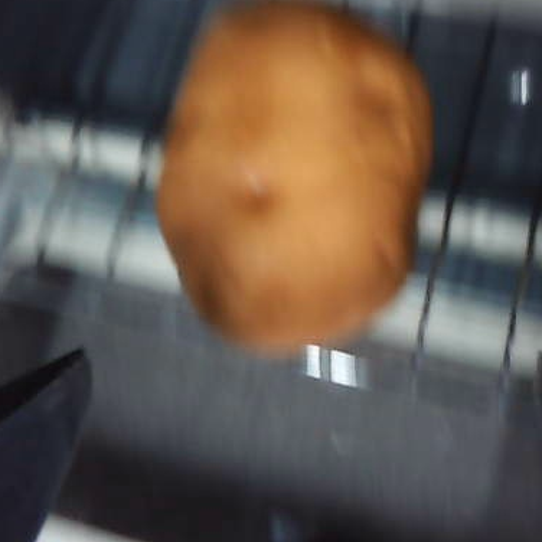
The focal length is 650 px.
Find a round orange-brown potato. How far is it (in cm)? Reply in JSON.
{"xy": [300, 149], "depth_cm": 13.6}
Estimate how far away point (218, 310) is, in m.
0.143
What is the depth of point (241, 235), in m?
0.136
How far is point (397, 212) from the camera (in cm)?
14.3
